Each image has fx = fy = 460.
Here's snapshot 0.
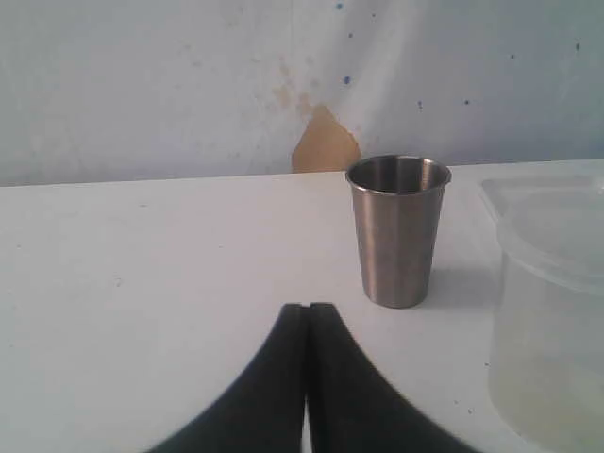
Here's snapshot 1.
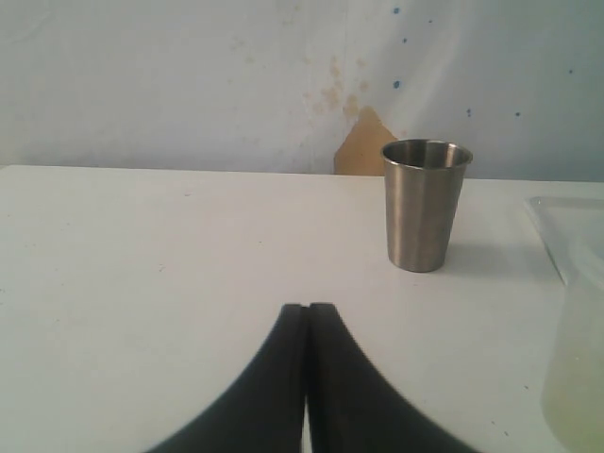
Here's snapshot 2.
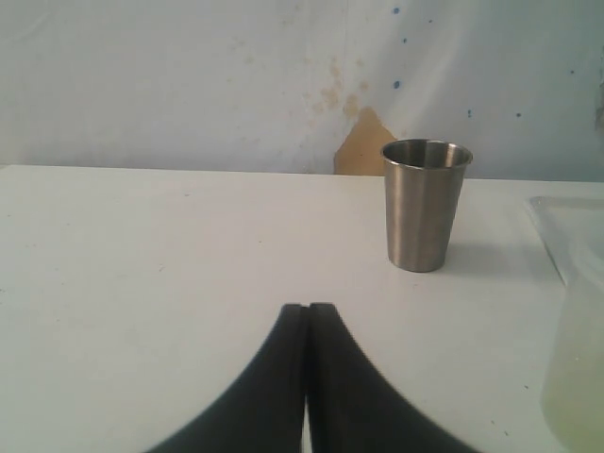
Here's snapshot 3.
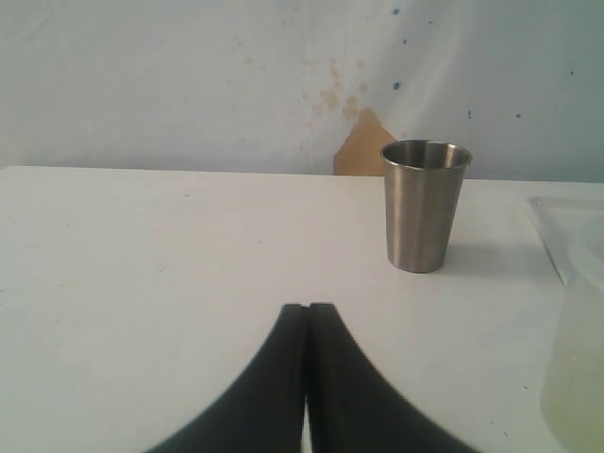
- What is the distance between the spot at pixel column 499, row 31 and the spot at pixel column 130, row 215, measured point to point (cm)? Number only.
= 55.4
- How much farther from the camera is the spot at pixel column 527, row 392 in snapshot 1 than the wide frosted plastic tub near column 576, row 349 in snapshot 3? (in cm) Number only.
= 6.4
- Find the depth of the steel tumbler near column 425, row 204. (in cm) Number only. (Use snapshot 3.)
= 43.8
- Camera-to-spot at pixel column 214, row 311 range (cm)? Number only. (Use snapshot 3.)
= 42.5
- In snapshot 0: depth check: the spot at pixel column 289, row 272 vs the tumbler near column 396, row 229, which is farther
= spot at pixel column 289, row 272
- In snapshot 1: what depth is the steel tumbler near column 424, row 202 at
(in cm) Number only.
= 43.8
